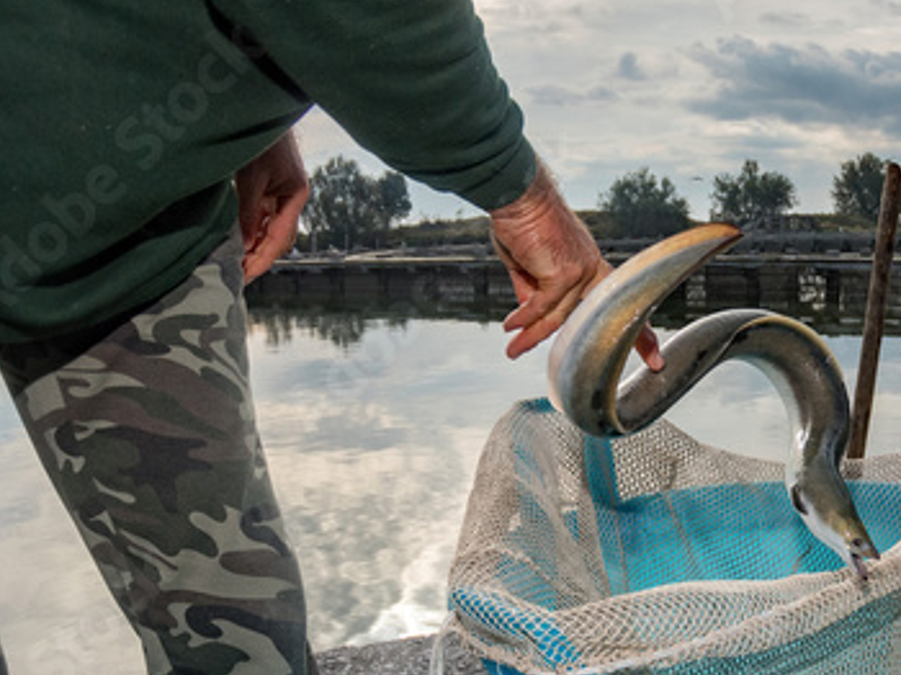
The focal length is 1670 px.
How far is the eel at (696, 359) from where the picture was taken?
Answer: 136 centimetres
